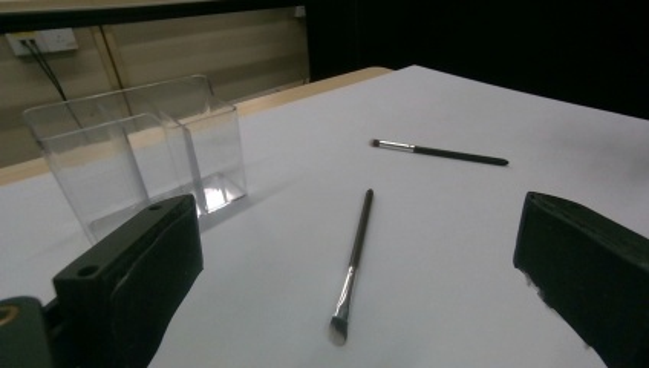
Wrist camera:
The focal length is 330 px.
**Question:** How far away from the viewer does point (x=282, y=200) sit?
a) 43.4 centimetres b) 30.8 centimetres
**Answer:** b

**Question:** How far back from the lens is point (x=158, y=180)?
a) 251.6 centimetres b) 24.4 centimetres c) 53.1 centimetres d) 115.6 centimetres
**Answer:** b

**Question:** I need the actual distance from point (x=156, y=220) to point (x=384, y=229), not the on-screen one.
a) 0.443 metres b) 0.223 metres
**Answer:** b

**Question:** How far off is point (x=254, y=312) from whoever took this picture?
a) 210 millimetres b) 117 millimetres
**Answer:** a

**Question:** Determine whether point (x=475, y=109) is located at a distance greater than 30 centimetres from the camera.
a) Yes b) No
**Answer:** a

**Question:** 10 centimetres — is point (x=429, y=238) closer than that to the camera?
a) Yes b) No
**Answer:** b

